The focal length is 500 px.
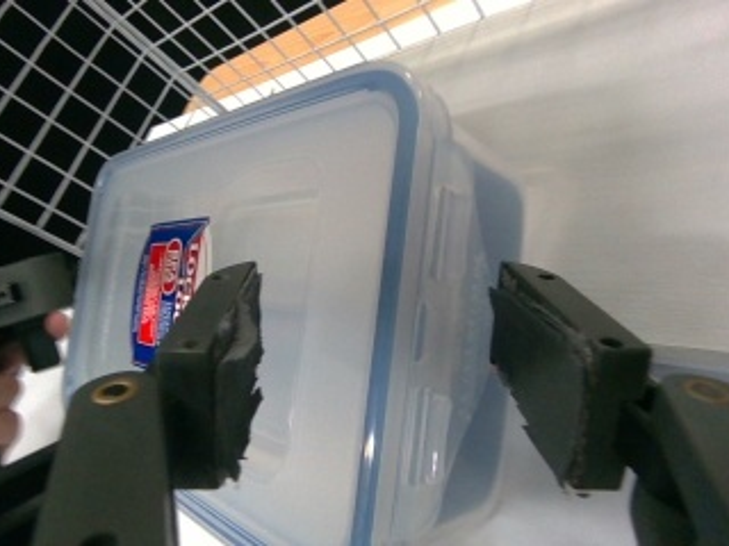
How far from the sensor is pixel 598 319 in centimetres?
8.0

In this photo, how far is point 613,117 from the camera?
18.0 cm

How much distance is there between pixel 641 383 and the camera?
7.3 cm

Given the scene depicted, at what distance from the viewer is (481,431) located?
0.548ft

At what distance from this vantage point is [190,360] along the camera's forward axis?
0.201 ft

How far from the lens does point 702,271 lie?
0.141 m

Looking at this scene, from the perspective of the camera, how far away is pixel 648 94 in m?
0.176

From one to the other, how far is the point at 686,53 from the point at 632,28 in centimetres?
2.7

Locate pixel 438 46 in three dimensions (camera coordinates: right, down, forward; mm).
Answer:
(38, -118, 259)

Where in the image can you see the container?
(310, 283)

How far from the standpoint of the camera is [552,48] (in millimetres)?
213

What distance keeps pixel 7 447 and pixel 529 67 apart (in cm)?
31.7

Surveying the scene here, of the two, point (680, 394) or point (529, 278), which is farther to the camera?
point (529, 278)

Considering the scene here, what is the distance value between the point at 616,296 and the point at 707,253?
0.026 metres

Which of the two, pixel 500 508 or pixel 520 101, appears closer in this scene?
pixel 500 508

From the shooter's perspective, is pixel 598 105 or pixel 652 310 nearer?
pixel 652 310

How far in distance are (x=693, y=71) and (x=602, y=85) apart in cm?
2.8

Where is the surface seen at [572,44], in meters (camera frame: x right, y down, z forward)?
(0.085, -0.094, 0.207)
